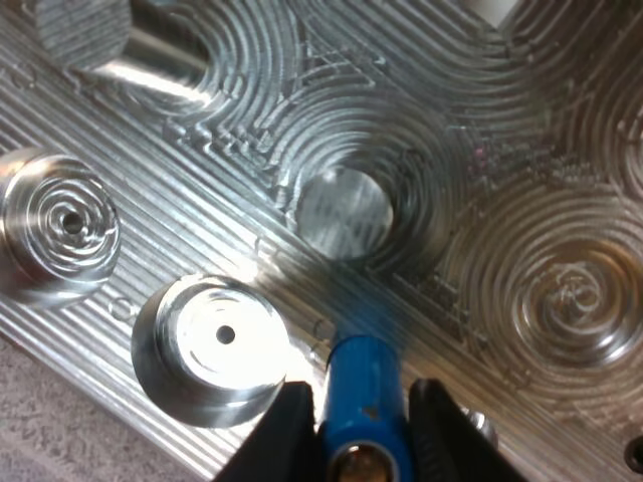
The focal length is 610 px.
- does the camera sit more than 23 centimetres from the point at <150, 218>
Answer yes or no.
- No.
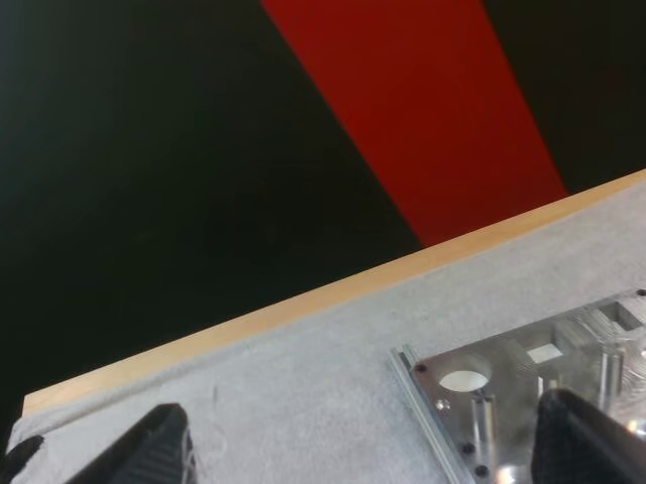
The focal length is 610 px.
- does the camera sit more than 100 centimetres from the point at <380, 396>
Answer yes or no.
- No.
